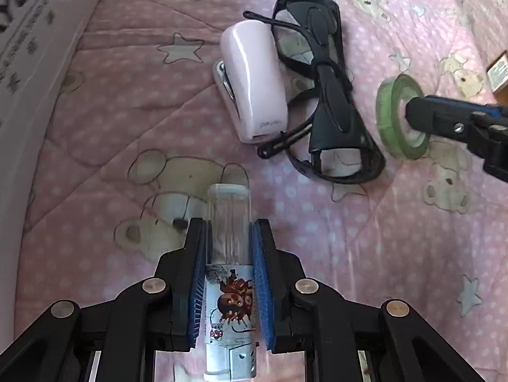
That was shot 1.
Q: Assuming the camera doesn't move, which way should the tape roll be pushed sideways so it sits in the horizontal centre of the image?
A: left
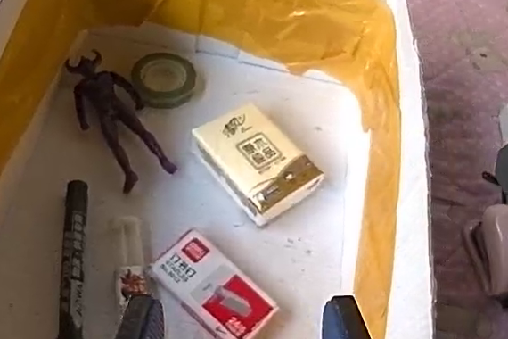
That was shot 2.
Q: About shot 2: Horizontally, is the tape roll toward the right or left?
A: left
